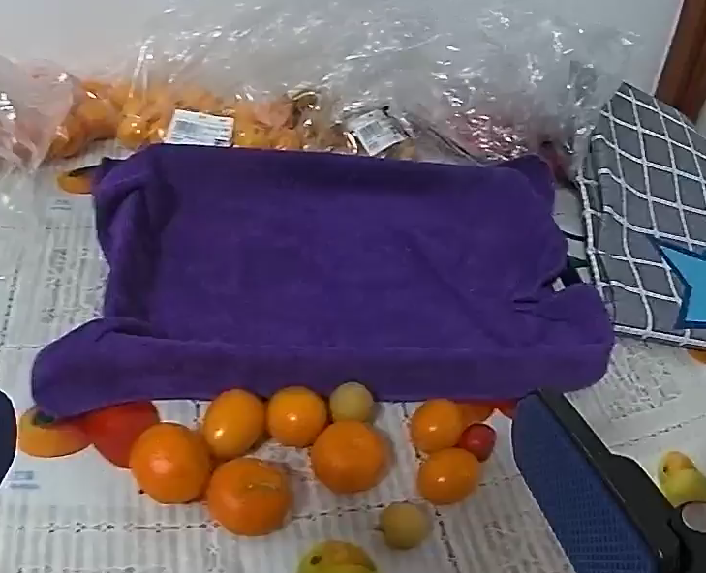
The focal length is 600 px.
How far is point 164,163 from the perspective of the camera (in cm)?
44.6

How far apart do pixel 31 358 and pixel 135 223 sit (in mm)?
118

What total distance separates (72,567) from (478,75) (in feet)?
1.690

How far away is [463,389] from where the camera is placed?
1.199 feet

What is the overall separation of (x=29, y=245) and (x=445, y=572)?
356mm

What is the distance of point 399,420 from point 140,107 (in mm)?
353

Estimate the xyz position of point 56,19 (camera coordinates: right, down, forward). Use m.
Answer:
(-0.287, -0.260, 0.490)

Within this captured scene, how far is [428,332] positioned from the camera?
40.5 centimetres

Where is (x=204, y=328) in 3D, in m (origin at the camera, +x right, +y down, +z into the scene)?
(-0.093, 0.028, 0.369)

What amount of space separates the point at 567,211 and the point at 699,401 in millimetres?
231

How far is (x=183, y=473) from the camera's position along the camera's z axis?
0.270 meters

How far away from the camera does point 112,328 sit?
312 millimetres

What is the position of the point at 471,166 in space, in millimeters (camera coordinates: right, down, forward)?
(105, -102, 509)

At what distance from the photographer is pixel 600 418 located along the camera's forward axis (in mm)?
382

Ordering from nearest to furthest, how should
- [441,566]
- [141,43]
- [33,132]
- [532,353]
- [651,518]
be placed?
[651,518] → [441,566] → [532,353] → [33,132] → [141,43]

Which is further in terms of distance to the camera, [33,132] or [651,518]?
[33,132]

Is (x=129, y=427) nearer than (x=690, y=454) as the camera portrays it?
Yes

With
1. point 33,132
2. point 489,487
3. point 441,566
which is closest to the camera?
point 441,566

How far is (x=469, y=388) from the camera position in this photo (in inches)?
14.41

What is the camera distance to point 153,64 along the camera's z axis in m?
0.490

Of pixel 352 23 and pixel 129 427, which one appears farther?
pixel 352 23

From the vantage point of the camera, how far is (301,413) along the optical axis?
314mm

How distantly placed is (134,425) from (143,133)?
28.8 centimetres
